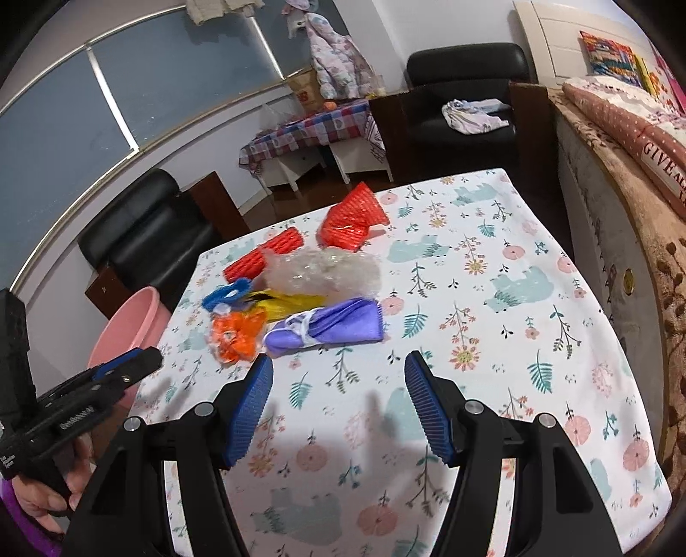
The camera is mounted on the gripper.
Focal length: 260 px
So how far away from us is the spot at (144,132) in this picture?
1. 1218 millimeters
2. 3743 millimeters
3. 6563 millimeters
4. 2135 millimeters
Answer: 1. 1218 millimeters
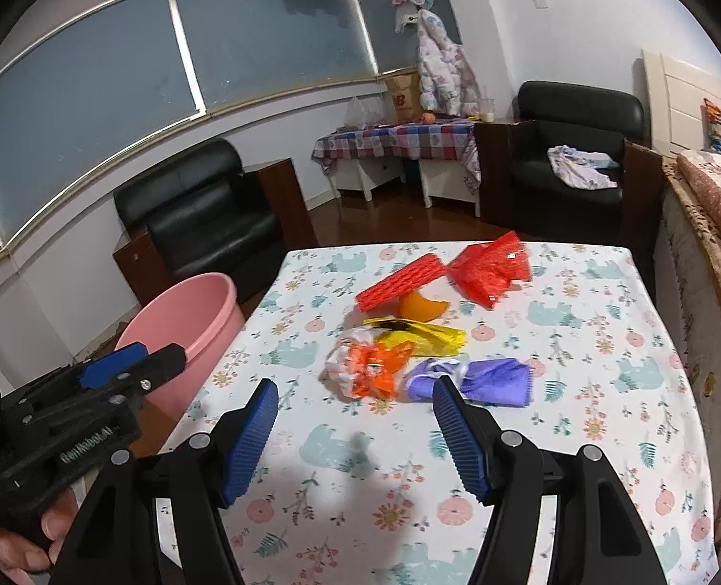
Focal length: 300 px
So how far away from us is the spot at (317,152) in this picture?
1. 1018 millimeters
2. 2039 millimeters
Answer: 2. 2039 millimeters
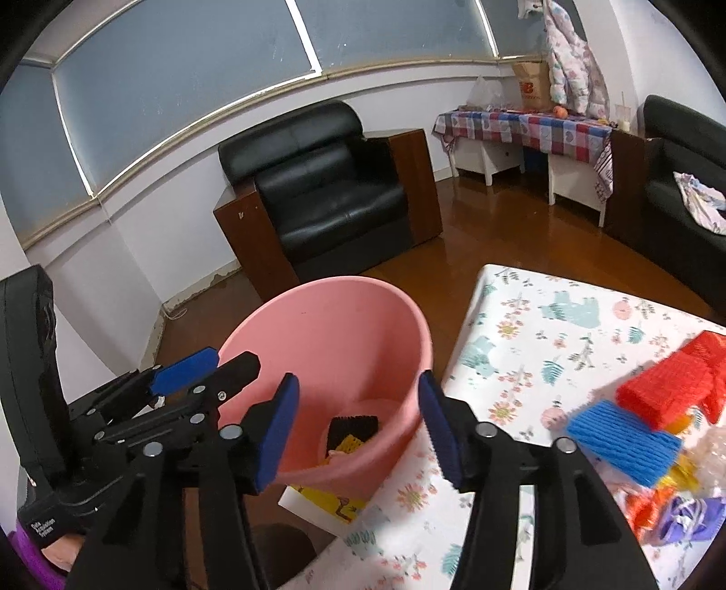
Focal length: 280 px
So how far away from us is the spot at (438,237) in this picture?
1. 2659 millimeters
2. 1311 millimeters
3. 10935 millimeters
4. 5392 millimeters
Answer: 2. 1311 millimeters
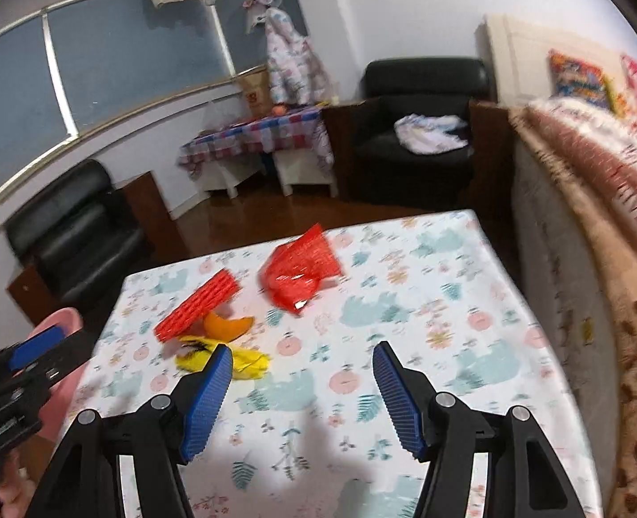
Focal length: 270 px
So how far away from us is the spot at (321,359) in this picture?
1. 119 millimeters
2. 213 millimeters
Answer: 2. 213 millimeters
